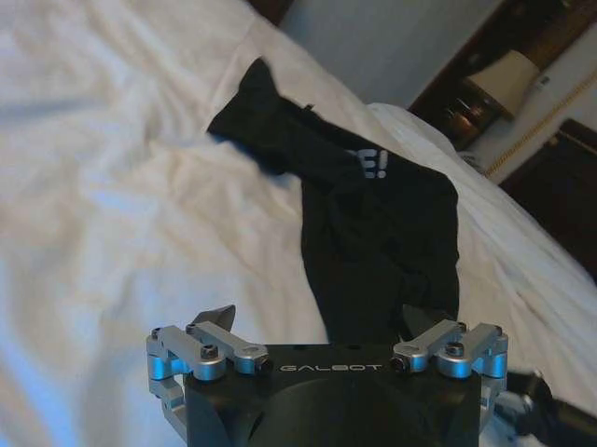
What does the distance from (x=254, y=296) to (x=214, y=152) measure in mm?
186

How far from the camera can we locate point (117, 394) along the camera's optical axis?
190 millimetres

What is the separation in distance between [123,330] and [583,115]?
2661mm

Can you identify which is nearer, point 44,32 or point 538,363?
point 44,32

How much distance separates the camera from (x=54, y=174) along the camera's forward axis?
0.26 m

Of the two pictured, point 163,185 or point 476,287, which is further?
point 476,287

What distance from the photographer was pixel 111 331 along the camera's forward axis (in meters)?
0.21

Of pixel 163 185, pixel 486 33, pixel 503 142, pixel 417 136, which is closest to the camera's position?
pixel 163 185

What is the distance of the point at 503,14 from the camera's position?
3.19 m

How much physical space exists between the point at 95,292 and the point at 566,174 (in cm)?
238.5

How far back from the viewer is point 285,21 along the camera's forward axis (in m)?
3.24

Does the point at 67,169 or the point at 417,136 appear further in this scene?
the point at 417,136

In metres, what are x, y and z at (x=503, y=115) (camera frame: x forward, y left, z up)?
(2.605, -1.462, 0.794)

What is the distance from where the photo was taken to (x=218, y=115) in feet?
1.50

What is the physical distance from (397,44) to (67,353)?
3.82 metres

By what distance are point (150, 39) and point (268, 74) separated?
0.18 metres

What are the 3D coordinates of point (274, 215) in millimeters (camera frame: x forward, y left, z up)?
(394, 26, 12)

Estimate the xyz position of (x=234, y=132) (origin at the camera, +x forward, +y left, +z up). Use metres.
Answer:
(0.441, 0.077, 0.113)

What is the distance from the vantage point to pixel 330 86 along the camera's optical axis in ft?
4.08

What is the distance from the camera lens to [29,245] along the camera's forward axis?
0.699 feet

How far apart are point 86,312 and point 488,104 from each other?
281.4 cm

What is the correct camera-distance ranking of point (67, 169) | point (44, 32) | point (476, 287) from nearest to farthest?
point (67, 169) < point (44, 32) < point (476, 287)

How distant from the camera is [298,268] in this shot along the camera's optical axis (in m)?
0.35
